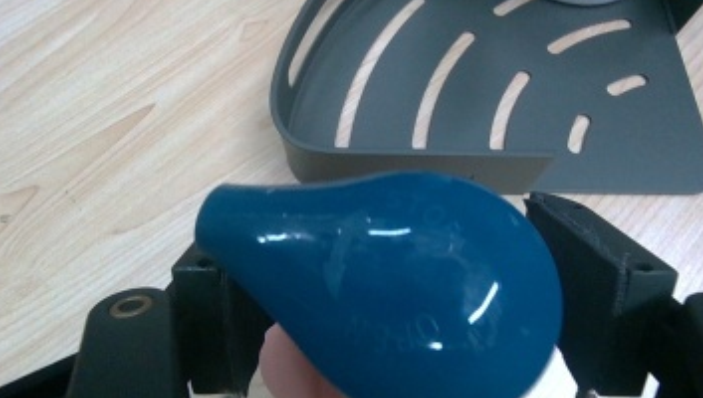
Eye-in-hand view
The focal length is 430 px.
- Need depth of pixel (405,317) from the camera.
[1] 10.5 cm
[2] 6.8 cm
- [2] 6.8 cm
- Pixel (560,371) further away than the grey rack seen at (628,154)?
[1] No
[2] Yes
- [1] No
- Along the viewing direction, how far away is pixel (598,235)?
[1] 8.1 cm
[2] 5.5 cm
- [1] 8.1 cm
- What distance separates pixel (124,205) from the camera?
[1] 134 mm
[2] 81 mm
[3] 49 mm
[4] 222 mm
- [4] 222 mm
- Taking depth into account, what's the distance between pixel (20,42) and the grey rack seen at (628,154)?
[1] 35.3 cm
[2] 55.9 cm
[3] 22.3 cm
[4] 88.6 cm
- [1] 35.3 cm
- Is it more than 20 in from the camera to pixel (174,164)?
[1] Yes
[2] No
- [2] No
